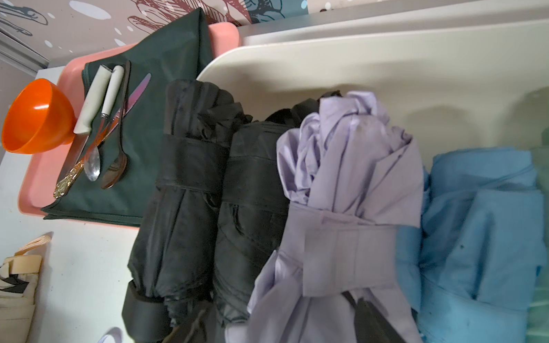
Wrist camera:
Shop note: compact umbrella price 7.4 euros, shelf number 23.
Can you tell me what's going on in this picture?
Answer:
Several rolled-up fabric bundles that look like folded umbrellas, in black, lilac and blue, lie in a pale bin beside a pink tray holding cutlery, a dark green cloth and an orange bowl.
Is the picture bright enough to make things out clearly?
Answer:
Yes, it's well lit
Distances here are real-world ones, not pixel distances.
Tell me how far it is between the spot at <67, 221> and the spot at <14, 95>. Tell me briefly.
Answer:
Best guess: 399 mm.
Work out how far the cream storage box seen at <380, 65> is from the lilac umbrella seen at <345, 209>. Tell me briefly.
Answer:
Roughly 133 mm in a straight line.
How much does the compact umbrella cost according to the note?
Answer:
7.4 euros
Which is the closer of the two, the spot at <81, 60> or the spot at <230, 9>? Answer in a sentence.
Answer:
I'd say the spot at <230, 9>.
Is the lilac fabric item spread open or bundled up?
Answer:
Bundled up and strapped
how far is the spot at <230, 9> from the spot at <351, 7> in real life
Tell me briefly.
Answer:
Roughly 174 mm.
